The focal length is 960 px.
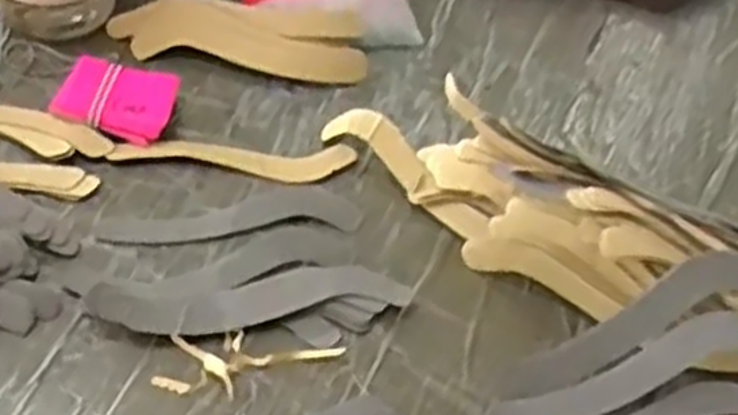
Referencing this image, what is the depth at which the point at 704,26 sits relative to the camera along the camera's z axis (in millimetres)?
708

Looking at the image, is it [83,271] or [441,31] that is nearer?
[83,271]

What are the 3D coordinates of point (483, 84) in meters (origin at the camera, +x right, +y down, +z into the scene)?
(0.072, -0.079, 0.644)

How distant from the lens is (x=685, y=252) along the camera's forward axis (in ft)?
1.680

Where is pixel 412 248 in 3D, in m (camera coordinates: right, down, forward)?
(0.024, 0.023, 0.549)

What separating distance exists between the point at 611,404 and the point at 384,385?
11.0cm

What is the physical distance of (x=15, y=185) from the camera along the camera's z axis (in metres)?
0.532

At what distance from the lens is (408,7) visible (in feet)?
2.167

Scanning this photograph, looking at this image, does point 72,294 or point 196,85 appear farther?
point 196,85

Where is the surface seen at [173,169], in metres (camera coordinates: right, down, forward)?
(-0.115, -0.022, 0.559)

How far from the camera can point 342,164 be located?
581 mm

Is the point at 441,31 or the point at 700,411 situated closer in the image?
the point at 700,411

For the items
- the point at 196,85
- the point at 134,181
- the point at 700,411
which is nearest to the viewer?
the point at 700,411

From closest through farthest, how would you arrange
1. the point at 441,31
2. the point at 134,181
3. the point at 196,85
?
the point at 134,181
the point at 196,85
the point at 441,31

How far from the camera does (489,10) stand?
2.276ft

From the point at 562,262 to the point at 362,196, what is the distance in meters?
0.119

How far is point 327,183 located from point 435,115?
0.295 feet

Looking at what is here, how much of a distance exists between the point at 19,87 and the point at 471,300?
0.309 meters

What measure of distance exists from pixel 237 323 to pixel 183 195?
0.311 feet

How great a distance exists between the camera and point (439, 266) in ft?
1.779

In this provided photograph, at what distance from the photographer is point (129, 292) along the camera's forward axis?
1.606ft

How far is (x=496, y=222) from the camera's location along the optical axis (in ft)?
1.757

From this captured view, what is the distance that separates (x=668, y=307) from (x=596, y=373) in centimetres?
4.7
